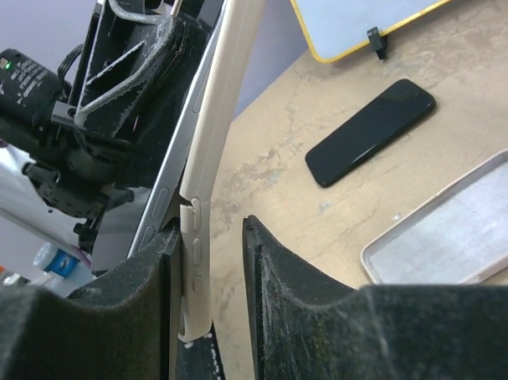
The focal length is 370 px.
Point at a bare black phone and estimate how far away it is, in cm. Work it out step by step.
Location: (371, 132)
Endpoints: (312, 173), (423, 90)
Size in the image = √((423 − 312)² + (173 − 90)²) = 139 px
True size ≈ 14.5 cm
Depth = focal length × true size ÷ size in the image = 370 × 14.5 ÷ 139 = 38.6 cm
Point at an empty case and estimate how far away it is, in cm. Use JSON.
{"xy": [475, 221], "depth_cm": 27.3}
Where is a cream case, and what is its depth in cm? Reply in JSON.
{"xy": [224, 104], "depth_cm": 11.6}
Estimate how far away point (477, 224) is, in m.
0.270
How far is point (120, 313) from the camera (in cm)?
4.8
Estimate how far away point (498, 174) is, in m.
0.282
